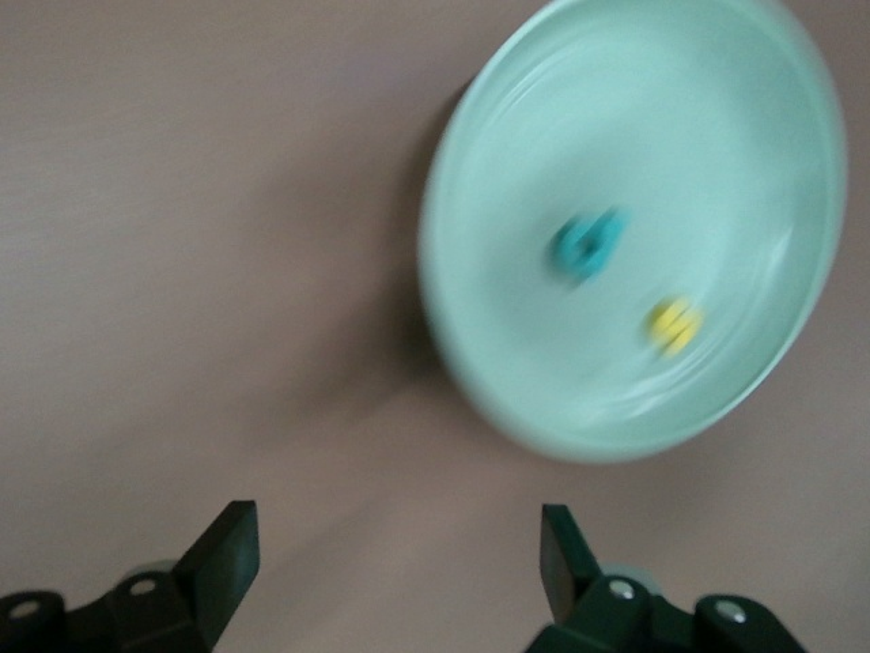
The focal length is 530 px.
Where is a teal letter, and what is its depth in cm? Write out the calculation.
Pixel: (590, 244)
Edges: (564, 273), (605, 212)
Size in the image = √((605 − 564)² + (273 − 212)²) = 73 px
True size ≈ 3.3 cm
Distance = focal length × true size ÷ size in the image = 530 × 3.3 ÷ 73 = 24.0 cm
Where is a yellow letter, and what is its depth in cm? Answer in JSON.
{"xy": [672, 324], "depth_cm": 25.6}
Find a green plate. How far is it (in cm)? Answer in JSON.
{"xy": [680, 123], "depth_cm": 23.1}
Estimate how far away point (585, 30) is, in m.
0.20
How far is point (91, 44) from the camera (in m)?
0.18
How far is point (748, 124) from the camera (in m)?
0.24
